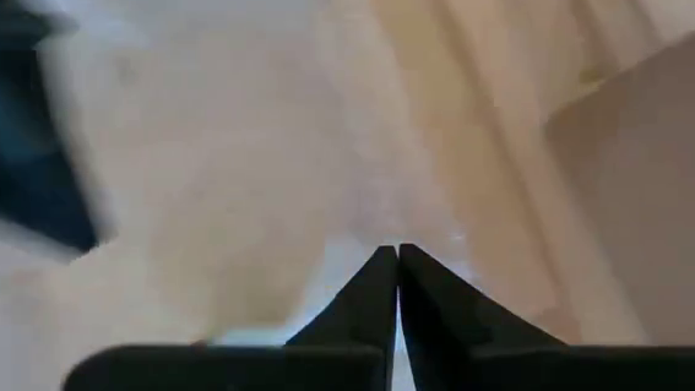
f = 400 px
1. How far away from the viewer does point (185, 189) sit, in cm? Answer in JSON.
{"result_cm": 26.2}
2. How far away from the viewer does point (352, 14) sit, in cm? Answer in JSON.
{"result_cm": 29.8}
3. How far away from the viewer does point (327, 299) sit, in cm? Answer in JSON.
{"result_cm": 26.0}
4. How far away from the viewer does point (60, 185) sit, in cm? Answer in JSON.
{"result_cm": 14.0}
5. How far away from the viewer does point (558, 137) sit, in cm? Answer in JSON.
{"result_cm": 29.6}
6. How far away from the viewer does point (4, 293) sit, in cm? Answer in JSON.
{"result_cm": 24.1}
